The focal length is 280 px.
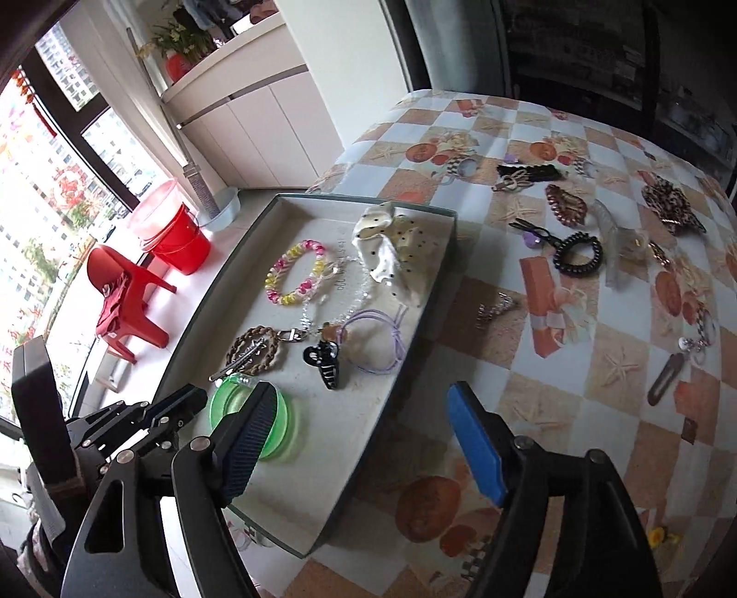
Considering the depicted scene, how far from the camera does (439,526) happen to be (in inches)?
5.76

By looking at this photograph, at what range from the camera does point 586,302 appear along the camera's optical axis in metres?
0.182

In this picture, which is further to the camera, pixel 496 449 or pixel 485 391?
pixel 485 391

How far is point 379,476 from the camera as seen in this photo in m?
0.177

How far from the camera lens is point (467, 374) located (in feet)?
0.633

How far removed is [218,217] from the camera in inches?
54.55

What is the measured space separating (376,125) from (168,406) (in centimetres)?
48.5

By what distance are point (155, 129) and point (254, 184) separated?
715 millimetres

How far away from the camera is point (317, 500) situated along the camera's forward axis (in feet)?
0.576

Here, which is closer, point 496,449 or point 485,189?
point 496,449

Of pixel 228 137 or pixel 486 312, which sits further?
pixel 228 137

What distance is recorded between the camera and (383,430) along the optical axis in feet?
0.631

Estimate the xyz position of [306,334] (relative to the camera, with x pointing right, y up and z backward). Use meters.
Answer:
(-0.047, -0.017, -0.236)

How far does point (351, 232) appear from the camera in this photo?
0.282 meters

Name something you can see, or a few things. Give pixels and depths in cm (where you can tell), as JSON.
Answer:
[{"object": "brown clip", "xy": [567, 205], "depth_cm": 21.8}, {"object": "black coil hair tie", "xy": [578, 255]}]

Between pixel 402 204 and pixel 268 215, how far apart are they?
15.6 cm

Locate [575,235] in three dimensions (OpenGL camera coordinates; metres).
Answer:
(0.198, 0.073, -0.199)

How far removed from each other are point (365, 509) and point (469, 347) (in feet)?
0.470
